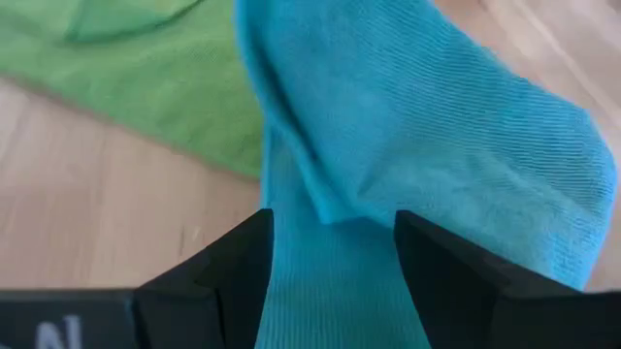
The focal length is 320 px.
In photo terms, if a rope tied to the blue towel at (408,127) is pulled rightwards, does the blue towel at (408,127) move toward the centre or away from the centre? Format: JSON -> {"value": "away from the centre"}
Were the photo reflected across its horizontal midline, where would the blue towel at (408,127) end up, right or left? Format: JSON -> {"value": "right"}
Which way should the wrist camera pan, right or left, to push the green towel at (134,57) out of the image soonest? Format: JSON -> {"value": "right"}
